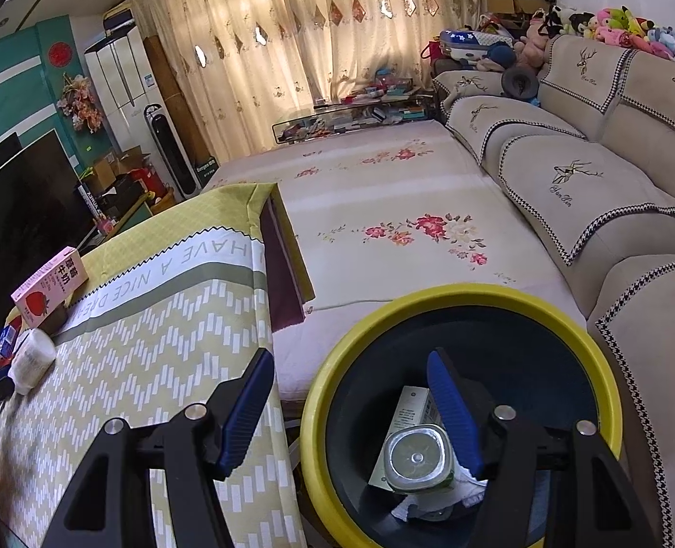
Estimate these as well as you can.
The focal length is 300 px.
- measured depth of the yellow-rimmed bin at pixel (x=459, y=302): 23.5 centimeters.
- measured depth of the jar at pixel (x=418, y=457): 17.1 centimeters.
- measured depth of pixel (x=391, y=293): 87.5 centimeters.
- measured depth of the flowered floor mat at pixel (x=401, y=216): 114.5 centimeters.
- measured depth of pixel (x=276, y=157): 208.0 centimeters.
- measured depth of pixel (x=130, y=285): 27.0 centimeters.
